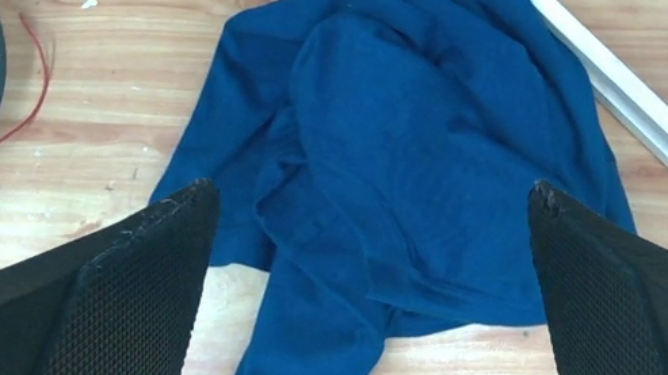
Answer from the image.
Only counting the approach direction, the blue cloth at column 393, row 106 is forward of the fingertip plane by 13 centimetres.
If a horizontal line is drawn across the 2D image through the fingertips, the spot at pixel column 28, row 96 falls above it.
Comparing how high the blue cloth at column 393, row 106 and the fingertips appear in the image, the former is higher.
